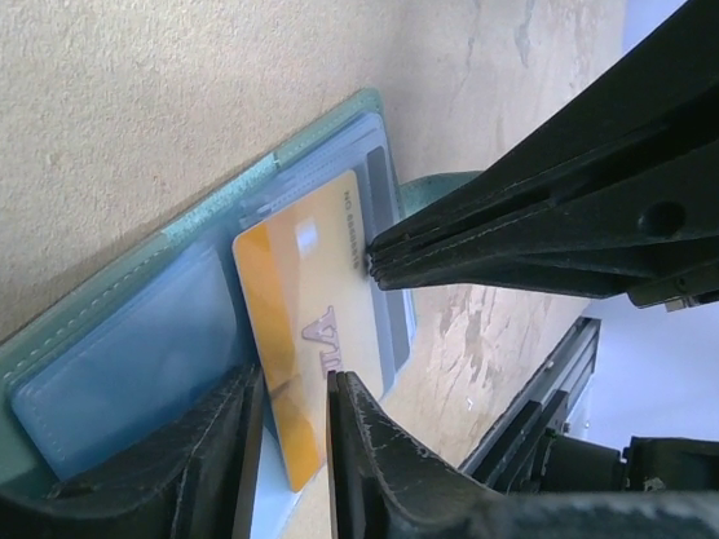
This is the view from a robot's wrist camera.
[request] Estimate the camera's range to the point at (3, 312).
[1] 18.1 cm [2] 9.6 cm [3] 34.2 cm [4] 5.1 cm
[reply] 2
[request] Estimate the camera's range to the point at (142, 107).
[1] 11.7 cm [2] 23.5 cm
[reply] 1
[request] Estimate the camera's range to the point at (246, 169).
[1] 4.8 cm [2] 14.4 cm [3] 8.4 cm
[reply] 2
